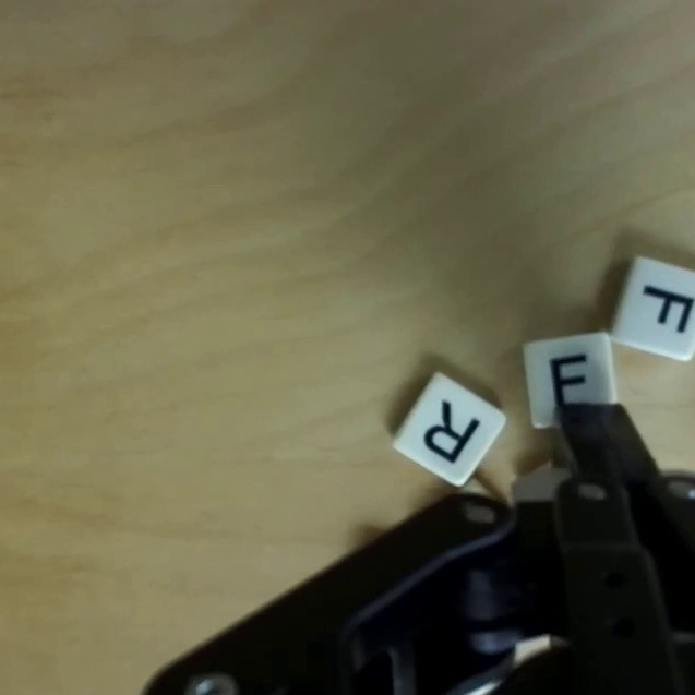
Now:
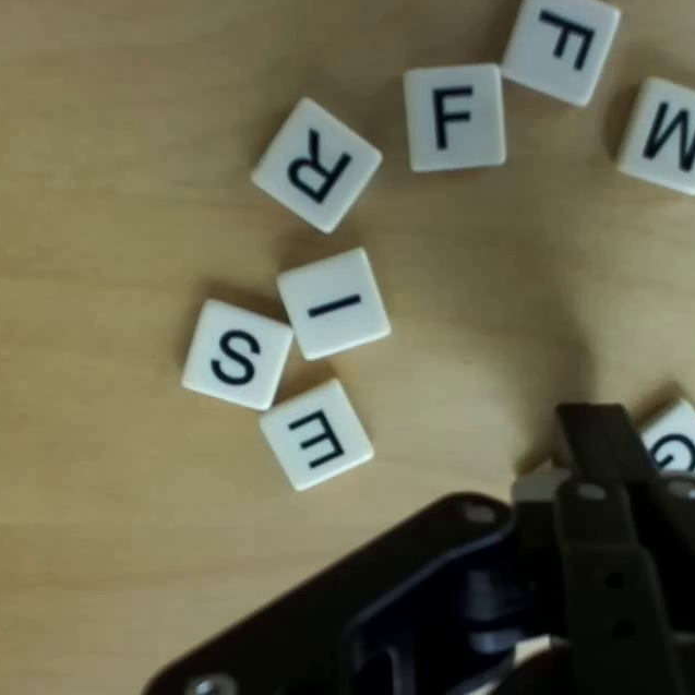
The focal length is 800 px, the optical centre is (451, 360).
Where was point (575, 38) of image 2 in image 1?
[677, 306]
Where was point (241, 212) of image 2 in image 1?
[381, 469]
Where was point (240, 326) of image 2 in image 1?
hidden
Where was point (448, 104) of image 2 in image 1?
[565, 370]
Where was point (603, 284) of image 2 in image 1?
out of view
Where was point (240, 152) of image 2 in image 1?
[379, 419]
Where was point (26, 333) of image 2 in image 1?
[195, 584]
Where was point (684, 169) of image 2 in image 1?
out of view
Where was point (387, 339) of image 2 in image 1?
hidden
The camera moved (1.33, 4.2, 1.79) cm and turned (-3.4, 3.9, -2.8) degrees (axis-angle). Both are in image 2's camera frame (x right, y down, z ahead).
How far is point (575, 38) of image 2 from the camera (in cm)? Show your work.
In image 1: (677, 306)
Lens distortion: small
Without the rotation = (677, 306) rotated by (3.4, -3.9, 2.8) degrees = (624, 269)
Shift in y = 269 - 38 = 231 px
Pixels from centre = 269 - 360 = -91 px
Depth = (focal length × move down - pixels from centre × move ahead) / shift = (800 × 4.2 - (-91) × 1.79) / 231 = (3360 - (-162.89)) / 231 = 3522.89 / 231 = 15.3 cm
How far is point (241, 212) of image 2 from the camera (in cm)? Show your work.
In image 1: (381, 469)
Lens distortion: small
Without the rotation = (381, 469) rotated by (3.4, -3.9, 2.8) degrees = (322, 417)
Shift in y = 417 - 212 = 205 px
Pixels from centre = 417 - 360 = 57 px
Depth = (focal length × move down - pixels from centre × move ahead) / shift = (800 × 4.2 - 57 × 1.79) / 205 = (3360 - 102.03) / 205 = 3257.97 / 205 = 15.9 cm
